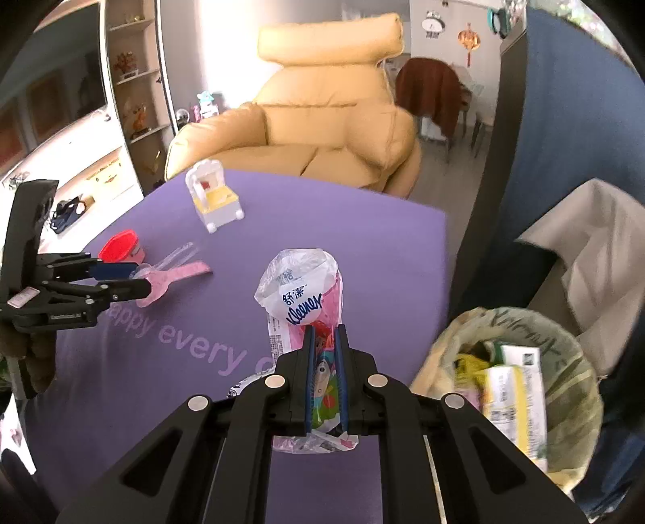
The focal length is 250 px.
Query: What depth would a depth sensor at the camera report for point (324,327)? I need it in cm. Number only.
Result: 11.7
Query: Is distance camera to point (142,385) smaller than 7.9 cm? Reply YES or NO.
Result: NO.
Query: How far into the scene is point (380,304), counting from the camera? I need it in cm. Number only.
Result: 22.5
